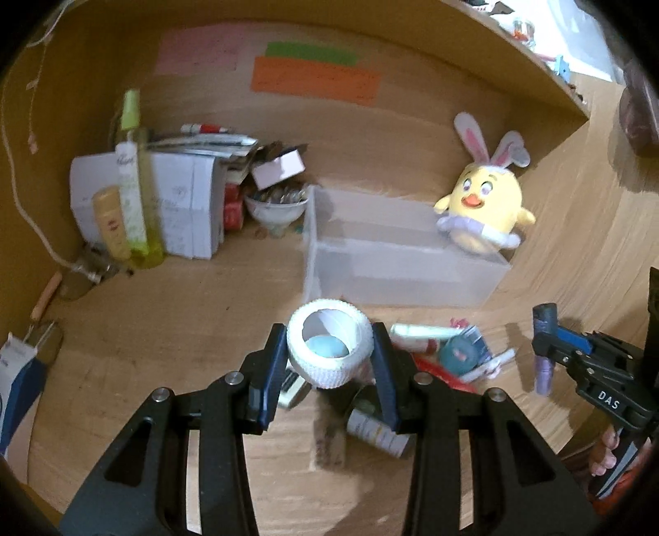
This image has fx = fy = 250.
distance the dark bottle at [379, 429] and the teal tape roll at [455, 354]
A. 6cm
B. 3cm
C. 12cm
C. 12cm
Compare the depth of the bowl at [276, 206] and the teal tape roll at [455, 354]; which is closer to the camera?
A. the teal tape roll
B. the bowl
A. the teal tape roll
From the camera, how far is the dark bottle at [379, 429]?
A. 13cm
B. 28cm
A. 13cm
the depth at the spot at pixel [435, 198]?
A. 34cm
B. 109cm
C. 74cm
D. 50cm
D. 50cm
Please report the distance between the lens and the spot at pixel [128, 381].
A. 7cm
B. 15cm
B. 15cm
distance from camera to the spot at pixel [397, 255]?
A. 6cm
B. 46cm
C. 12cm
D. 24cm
D. 24cm
